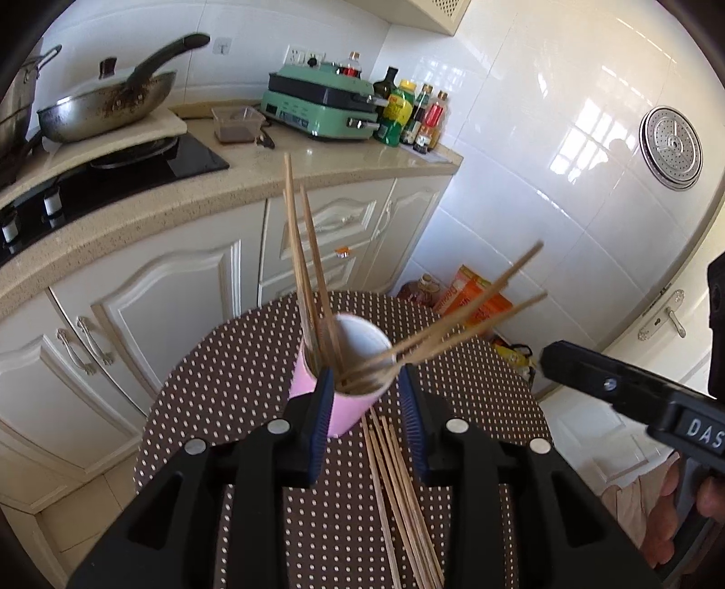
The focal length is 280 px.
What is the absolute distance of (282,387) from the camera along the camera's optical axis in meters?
0.288

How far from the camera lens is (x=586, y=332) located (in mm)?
844

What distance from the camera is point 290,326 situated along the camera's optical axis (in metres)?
0.347

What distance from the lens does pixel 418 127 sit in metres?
0.819

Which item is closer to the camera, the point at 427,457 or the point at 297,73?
the point at 427,457

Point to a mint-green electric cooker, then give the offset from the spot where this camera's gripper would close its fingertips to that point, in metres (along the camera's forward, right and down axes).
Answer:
(326,107), offset (0.414, -0.093, -0.504)

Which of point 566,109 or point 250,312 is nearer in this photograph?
point 250,312

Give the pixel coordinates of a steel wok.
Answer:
(104,111)

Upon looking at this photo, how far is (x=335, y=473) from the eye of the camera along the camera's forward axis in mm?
241

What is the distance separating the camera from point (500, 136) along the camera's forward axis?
777 millimetres

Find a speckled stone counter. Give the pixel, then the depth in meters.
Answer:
(253,181), 0.396 meters

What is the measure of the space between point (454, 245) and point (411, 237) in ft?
0.611

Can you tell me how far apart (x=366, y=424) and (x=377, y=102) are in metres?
0.698

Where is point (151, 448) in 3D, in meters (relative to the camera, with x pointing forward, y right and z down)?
(0.183, -0.209, 0.142)

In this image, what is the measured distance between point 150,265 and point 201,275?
11.6 cm

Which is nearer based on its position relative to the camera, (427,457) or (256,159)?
(427,457)

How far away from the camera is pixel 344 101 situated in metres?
0.550

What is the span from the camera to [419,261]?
4.015 feet

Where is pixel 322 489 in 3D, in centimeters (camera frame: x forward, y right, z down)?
(22.5, -4.1, 18.1)

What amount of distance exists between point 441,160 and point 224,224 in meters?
0.792

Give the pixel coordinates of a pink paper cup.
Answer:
(337, 399)
